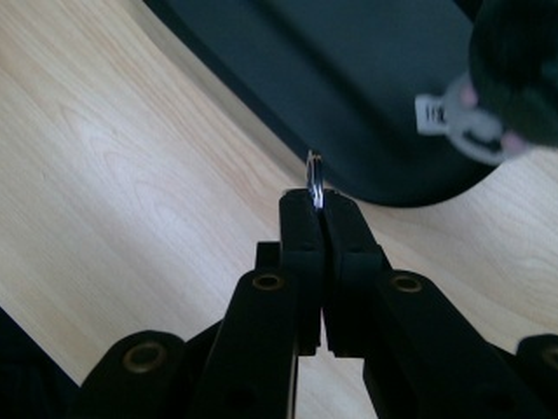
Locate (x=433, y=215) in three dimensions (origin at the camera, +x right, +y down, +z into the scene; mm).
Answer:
(102, 4, 249)

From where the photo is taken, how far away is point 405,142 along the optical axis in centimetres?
24.7

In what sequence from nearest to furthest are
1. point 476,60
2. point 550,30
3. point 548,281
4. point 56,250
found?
point 550,30, point 476,60, point 548,281, point 56,250

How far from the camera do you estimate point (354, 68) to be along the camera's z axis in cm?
24.7

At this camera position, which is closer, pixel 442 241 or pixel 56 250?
pixel 442 241

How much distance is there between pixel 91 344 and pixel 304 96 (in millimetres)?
230

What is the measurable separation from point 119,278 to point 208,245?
69mm

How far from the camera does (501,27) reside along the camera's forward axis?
13.3 centimetres

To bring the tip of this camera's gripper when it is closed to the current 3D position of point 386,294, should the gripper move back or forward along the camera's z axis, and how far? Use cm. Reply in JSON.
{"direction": "back", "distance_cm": 4.3}

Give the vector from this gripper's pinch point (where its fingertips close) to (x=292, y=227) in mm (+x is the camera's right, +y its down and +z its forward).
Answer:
(-7, -2, -23)

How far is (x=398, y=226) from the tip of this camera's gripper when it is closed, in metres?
0.15

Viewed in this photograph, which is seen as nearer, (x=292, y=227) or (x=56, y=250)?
(x=292, y=227)

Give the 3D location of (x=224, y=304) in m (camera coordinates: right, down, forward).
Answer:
(-0.038, 0.066, 0.264)

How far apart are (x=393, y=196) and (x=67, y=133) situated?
23.0 centimetres

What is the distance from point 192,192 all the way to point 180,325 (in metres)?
0.09

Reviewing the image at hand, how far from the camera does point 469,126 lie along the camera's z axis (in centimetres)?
18.0

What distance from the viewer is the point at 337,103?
0.819 feet

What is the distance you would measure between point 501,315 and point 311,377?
134 millimetres

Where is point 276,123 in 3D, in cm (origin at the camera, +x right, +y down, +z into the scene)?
(-0.2, -5.8, 25.4)

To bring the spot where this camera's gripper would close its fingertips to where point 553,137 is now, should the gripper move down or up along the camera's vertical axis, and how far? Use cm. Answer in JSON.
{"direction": "up", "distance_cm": 3.4}

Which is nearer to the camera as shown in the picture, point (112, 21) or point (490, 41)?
point (490, 41)

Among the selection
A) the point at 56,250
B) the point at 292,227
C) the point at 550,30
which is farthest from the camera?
the point at 56,250

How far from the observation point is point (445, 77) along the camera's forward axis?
242 millimetres

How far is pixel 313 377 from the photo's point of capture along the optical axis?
0.26m

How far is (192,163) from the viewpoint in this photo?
26.1 cm

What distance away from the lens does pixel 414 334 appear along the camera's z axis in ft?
0.20

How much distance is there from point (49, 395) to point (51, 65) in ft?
0.94
